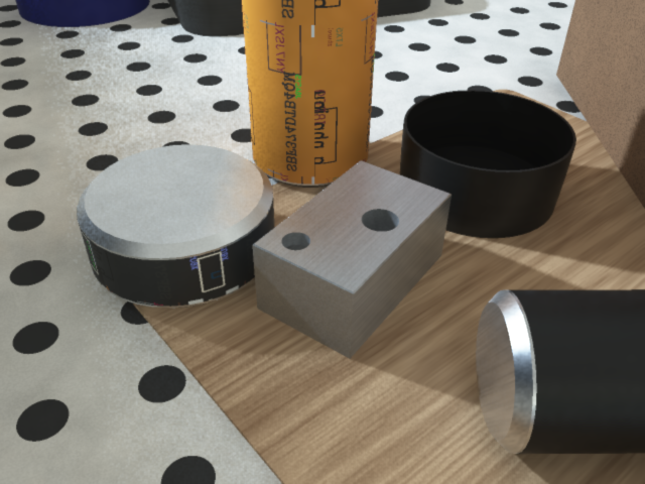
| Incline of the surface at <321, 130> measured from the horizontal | 90° |
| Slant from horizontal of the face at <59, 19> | 90° |
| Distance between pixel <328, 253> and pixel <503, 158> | 6.4 inches |
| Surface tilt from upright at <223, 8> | 0° |
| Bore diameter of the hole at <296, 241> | 0.5 inches |
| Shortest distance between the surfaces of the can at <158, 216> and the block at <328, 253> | 0.4 inches |
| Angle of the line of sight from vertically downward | 51° |
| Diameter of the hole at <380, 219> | 0.6 inches |
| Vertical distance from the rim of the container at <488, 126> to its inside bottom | 1.3 inches |
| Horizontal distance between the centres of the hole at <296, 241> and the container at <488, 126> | 5.1 inches |
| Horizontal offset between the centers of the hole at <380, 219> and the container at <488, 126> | 3.7 inches |
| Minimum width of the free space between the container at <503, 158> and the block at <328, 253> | 0.7 inches |
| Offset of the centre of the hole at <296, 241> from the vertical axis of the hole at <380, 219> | 1.5 inches |
